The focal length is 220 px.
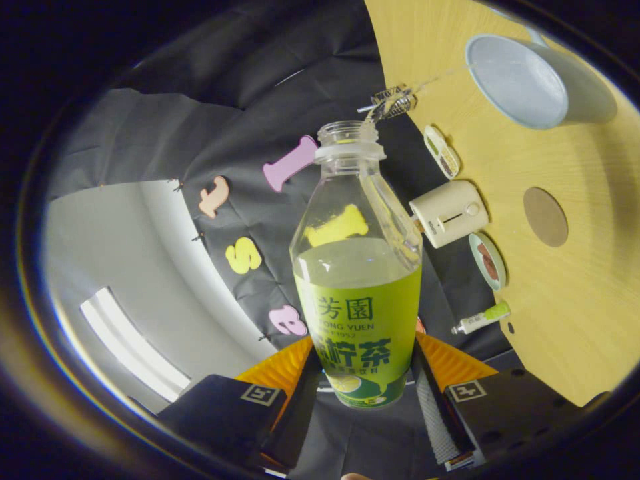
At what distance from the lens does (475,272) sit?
2.224 feet

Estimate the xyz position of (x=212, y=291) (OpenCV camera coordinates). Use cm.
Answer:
(-78.5, 39.5, 134.4)

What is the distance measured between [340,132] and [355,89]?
829 mm

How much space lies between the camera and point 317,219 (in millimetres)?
88

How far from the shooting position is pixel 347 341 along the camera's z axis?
0.084 m

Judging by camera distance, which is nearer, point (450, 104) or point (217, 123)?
point (450, 104)

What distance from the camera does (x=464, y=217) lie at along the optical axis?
476 mm

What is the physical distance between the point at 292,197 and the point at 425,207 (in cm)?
55.9

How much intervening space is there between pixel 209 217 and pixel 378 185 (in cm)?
125.2

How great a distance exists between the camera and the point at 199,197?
1.115m

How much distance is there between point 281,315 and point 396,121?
121.9cm

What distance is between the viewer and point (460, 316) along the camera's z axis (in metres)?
0.743

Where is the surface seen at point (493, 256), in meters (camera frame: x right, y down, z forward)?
(0.506, 0.055, 0.483)

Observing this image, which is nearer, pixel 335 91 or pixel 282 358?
pixel 282 358

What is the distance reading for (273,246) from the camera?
39.93 inches

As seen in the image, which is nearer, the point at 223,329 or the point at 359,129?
the point at 359,129

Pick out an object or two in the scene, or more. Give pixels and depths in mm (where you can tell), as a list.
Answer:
- cup (537, 83)
- coaster (545, 216): 205 mm

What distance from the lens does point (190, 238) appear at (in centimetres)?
127.6
